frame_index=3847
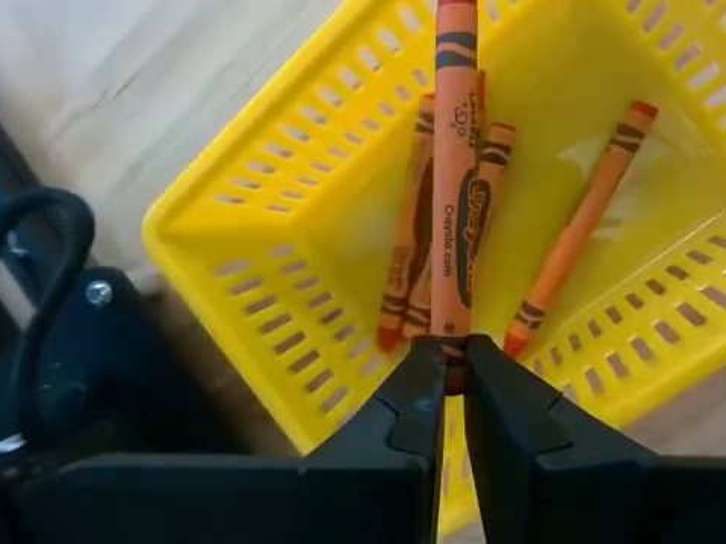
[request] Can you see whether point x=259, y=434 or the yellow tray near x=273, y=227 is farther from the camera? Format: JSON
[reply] {"value": "point x=259, y=434"}
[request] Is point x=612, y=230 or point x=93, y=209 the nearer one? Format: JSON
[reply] {"value": "point x=612, y=230"}
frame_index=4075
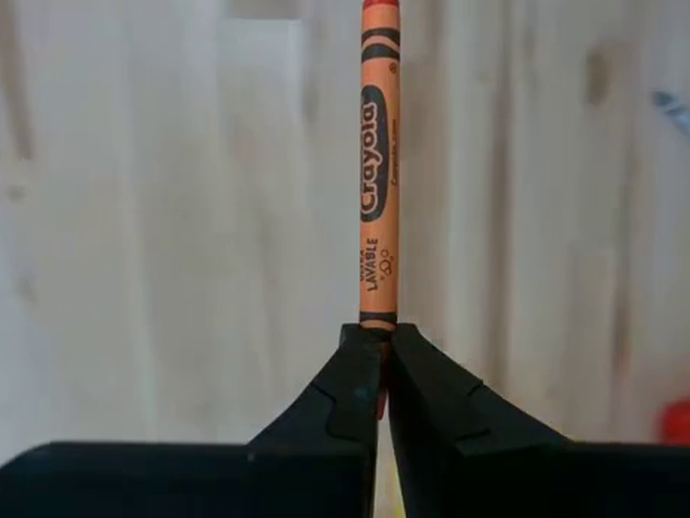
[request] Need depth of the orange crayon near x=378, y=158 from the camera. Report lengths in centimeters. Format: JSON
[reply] {"value_cm": 10.2}
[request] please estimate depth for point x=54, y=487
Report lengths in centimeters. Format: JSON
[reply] {"value_cm": 3.4}
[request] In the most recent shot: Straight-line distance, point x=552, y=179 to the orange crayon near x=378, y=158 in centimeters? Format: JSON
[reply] {"value_cm": 24.6}
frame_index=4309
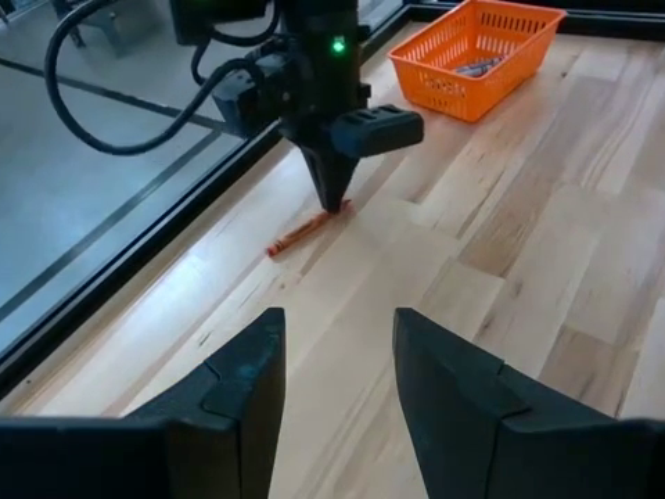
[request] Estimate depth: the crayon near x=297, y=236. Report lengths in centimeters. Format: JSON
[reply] {"value_cm": 39.2}
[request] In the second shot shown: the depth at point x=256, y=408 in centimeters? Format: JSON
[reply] {"value_cm": 27.8}
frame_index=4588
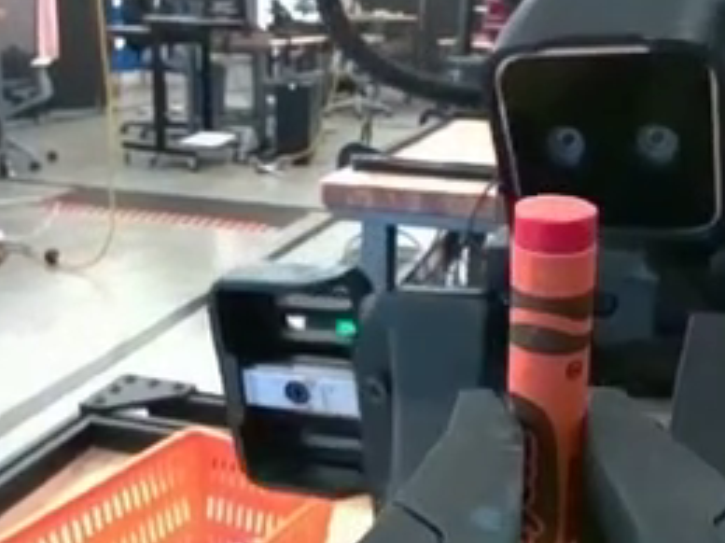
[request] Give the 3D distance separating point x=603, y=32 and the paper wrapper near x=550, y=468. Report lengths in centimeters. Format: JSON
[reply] {"value_cm": 10.0}
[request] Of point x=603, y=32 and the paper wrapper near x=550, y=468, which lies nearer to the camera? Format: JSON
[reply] {"value": "paper wrapper near x=550, y=468"}
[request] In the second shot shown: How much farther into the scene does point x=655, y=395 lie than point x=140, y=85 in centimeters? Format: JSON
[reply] {"value_cm": 13.0}
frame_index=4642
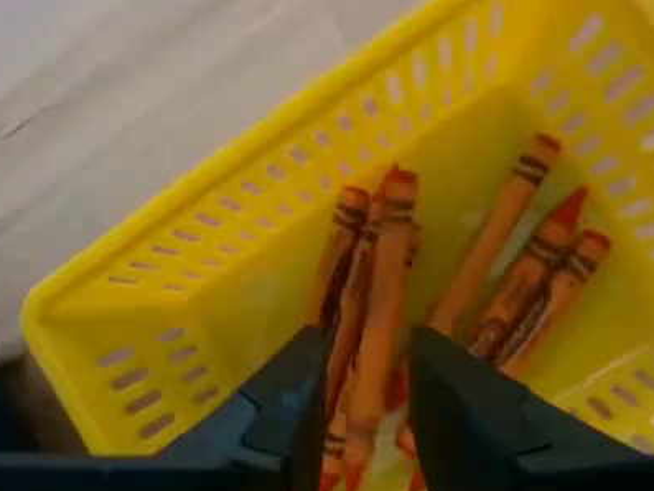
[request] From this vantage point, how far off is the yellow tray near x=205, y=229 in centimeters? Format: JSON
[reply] {"value_cm": 13.7}
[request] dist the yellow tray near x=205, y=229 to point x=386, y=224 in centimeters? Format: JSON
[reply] {"value_cm": 5.0}
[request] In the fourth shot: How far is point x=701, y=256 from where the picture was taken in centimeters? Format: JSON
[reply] {"value_cm": 18.0}
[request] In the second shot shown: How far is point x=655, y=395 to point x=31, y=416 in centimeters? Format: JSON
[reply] {"value_cm": 41.7}
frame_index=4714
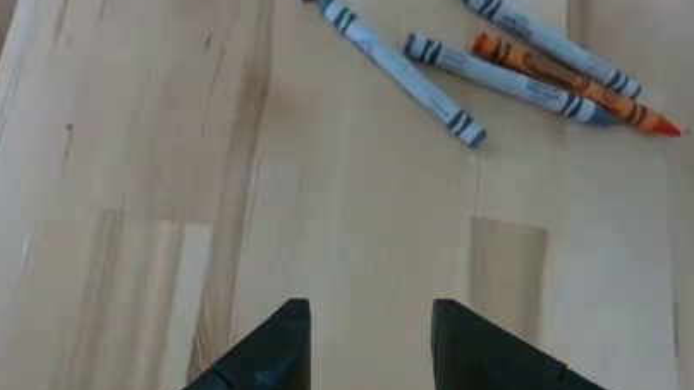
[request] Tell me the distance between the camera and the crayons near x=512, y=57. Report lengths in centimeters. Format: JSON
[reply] {"value_cm": 23.2}
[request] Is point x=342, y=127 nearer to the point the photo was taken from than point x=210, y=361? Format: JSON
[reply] {"value": false}
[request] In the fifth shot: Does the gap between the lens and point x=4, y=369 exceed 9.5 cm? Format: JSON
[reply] {"value": true}
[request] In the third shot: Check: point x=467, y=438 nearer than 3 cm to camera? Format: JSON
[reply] {"value": false}
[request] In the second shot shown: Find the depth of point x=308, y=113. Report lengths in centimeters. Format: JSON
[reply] {"value_cm": 26.1}
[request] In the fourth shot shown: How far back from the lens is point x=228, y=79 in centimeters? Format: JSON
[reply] {"value_cm": 603.1}
